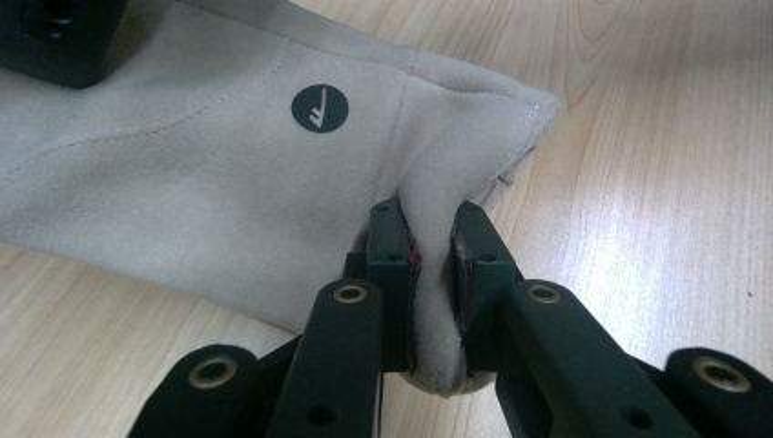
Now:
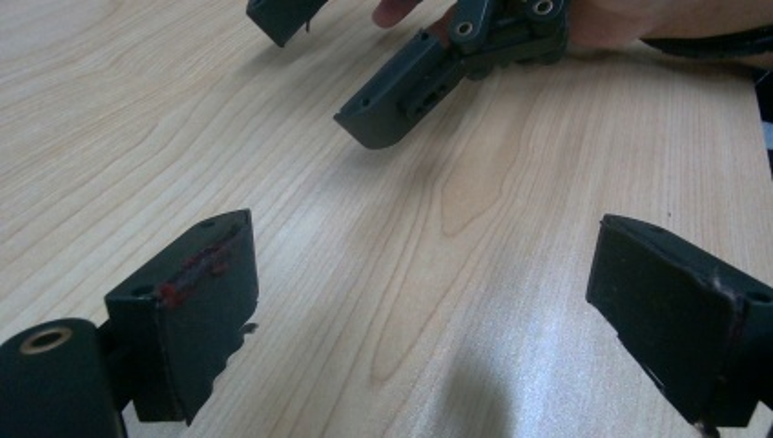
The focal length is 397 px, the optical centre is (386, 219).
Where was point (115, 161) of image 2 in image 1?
[185, 330]
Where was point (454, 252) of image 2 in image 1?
hidden
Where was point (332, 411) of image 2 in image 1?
out of view
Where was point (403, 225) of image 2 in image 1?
hidden
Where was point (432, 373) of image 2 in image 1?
out of view
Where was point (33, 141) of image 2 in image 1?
[114, 320]
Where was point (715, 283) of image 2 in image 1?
on the gripper
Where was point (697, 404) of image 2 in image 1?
on the gripper
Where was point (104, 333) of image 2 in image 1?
on the gripper
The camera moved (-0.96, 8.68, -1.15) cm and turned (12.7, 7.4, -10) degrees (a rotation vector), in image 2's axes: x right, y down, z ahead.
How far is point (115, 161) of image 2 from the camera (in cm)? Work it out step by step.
Match in image 1: (185, 330)
Lens distortion: small
Corrected for the turn = (185, 330) rotated by (-12.7, -7.4, 10) degrees = (66, 397)
Parallax in y = 397 - 161 = 236 px
Pixels from centre = 397 - 219 = 178 px
Depth = (focal length · move down - pixels from centre · move ahead) / parallax = (397 · 8.68 - 178 · (-1.15)) / 236 = (3445.96 - (-204.7)) / 236 = 3650.66 / 236 = 15.5 cm
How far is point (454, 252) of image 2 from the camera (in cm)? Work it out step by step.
Match in image 1: hidden, so can't triangulate
Depth ≈ 14.4 cm
